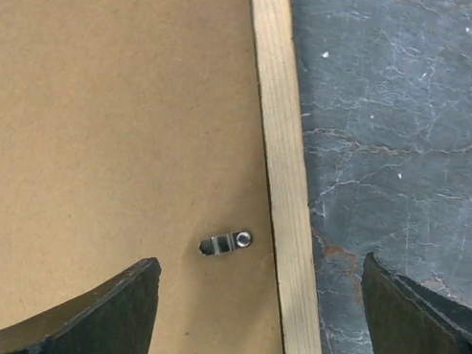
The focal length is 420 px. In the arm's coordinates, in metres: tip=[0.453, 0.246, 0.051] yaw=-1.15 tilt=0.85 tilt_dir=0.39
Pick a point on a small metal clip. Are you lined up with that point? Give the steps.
Small metal clip: pixel (219, 244)
Spot straight below the gripper: (258, 254)
Error right in the picture: about -0.017 m
Error up in the picture: about 0.004 m
Picture right, in the arm's axes = (cos(yaw), sin(yaw)) = (cos(-1.15), sin(-1.15)) = (0.408, -0.913)
Picture up, in the arm's axes = (-sin(yaw), cos(yaw)) = (0.913, 0.408)
Move = error right * picture right + error up * picture up = -0.017 * (0.408, -0.913) + 0.004 * (0.913, 0.408) = (-0.003, 0.017) m
Goal = tip + move = (0.453, 0.246) + (-0.003, 0.017) = (0.450, 0.263) m
Length of the move = sqrt((-0.003)^2 + 0.017^2) = 0.017 m
Lined up (within 0.02 m)? 0.017 < 0.02, so yes
